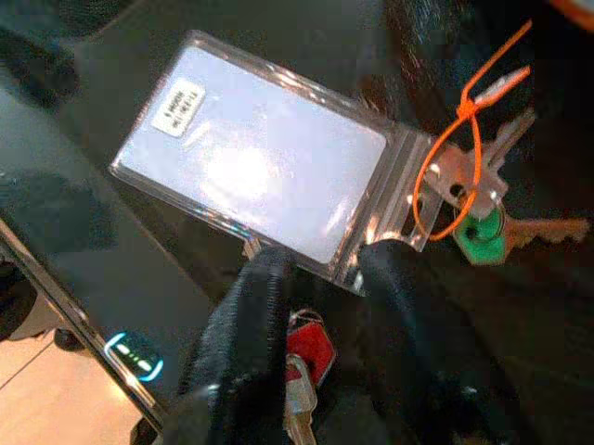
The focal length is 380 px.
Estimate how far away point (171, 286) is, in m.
0.135
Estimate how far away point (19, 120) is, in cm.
14.6
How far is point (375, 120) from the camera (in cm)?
13.6
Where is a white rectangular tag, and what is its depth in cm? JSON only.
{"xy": [184, 97], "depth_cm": 13.4}
